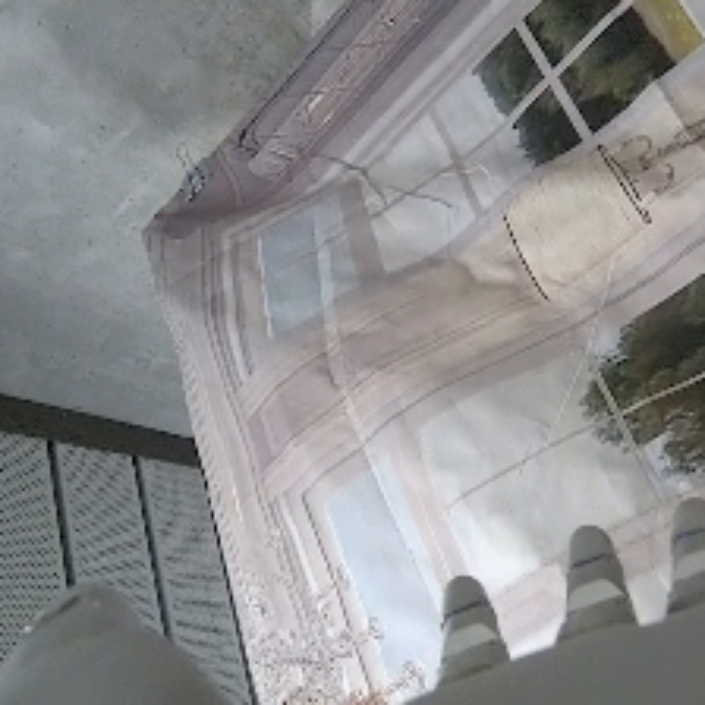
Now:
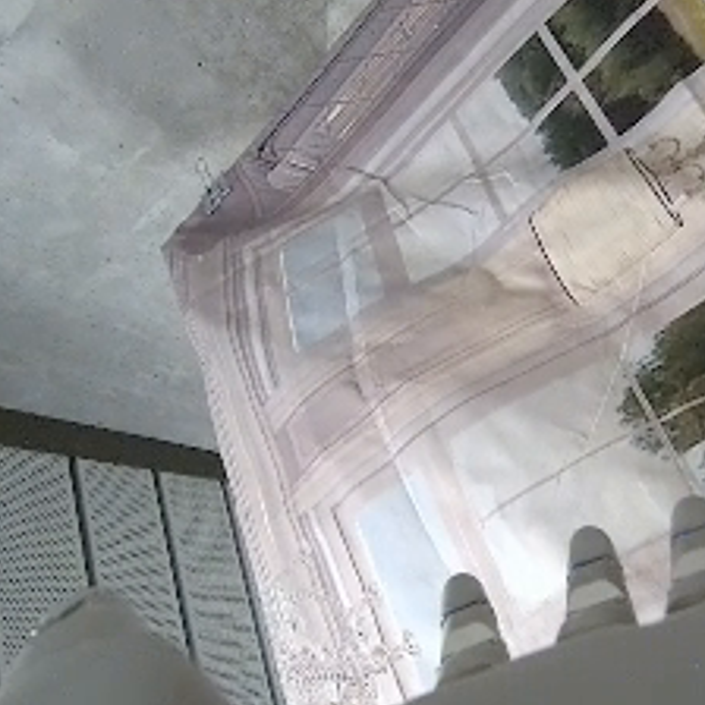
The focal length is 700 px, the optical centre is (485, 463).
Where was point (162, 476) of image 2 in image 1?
[142, 462]
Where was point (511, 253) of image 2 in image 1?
[484, 246]
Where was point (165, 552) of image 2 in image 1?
[143, 538]
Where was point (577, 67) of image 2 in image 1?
[554, 64]
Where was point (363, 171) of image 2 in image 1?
[342, 161]
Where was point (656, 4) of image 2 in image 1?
[631, 4]
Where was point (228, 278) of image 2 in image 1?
[206, 264]
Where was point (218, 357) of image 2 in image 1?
[193, 341]
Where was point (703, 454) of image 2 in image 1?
[662, 447]
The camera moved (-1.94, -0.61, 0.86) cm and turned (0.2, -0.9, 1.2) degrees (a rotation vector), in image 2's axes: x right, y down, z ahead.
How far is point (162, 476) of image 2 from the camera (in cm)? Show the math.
Same point in image 1: (142, 462)
Lens distortion: small
Corrected for the turn = (142, 462) rotated by (-0.2, 0.9, -1.2) degrees = (156, 471)
Disparity in x = 156 - 162 = -6 px, too small to triangulate
Depth by eye ≈ 160.0 cm
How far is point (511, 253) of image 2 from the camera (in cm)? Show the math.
Same point in image 1: (484, 246)
Lens distortion: small, but non-square pixels can throw off triangulation
Depth by eye ≈ 67.8 cm
